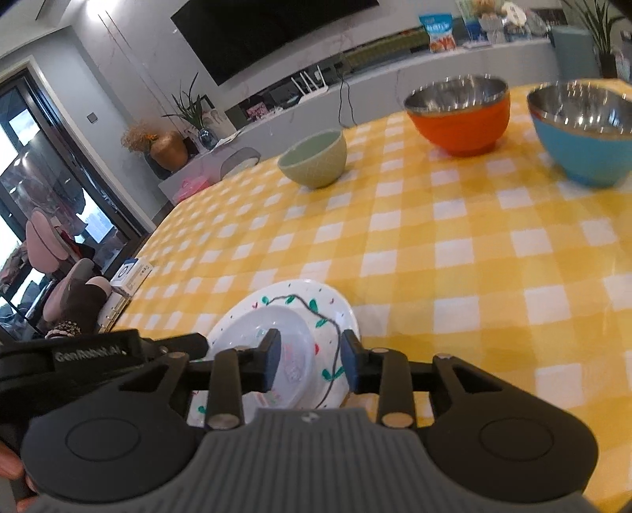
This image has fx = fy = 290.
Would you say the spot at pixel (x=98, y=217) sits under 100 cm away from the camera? No.
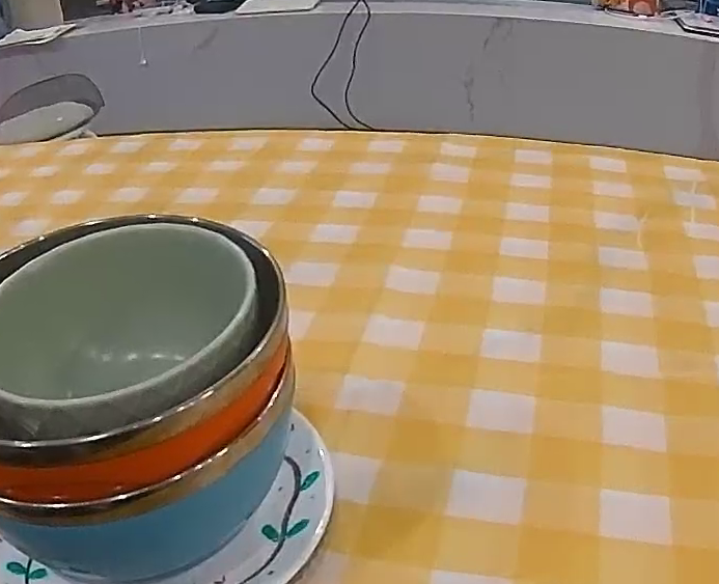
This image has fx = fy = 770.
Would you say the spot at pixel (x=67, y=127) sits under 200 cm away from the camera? Yes.
